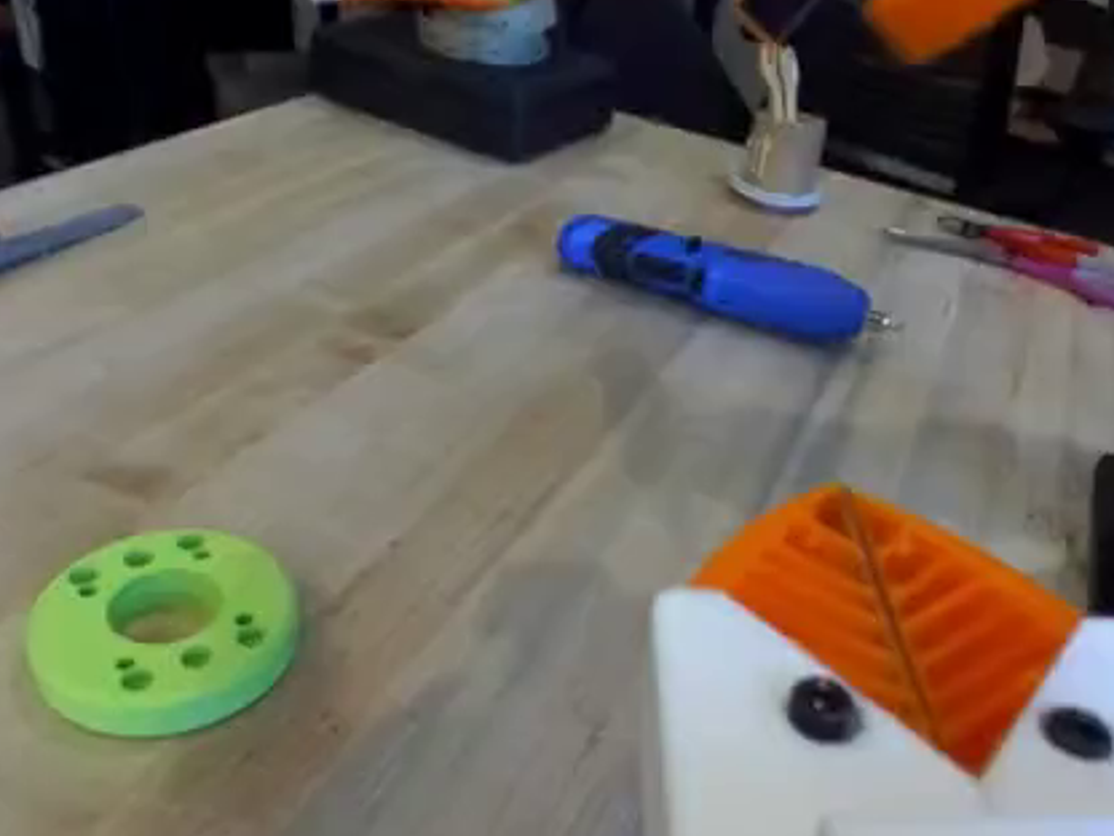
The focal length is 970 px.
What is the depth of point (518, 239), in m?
0.693
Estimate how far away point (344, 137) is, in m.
0.807
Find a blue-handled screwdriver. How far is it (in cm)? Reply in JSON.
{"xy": [716, 274], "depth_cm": 61.2}
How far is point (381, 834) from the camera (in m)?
0.308
